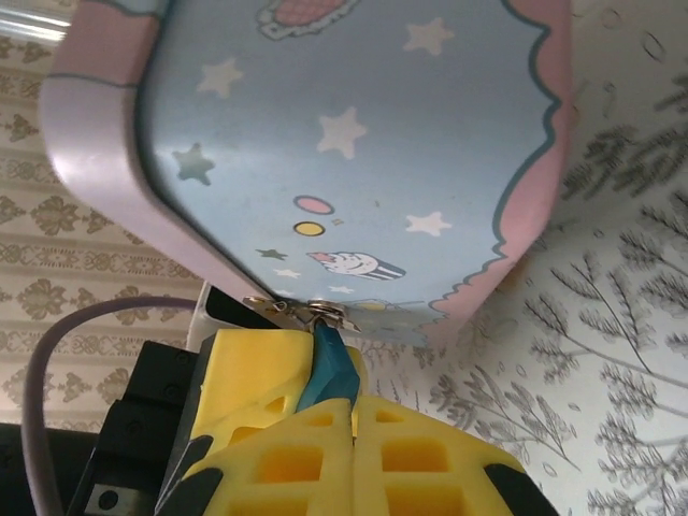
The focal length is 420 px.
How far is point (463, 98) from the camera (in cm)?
5.5
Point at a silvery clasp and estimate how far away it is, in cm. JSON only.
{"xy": [313, 313], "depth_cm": 13.1}
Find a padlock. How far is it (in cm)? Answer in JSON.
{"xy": [329, 371], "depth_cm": 10.9}
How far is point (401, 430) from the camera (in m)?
0.07
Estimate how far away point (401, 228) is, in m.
0.07
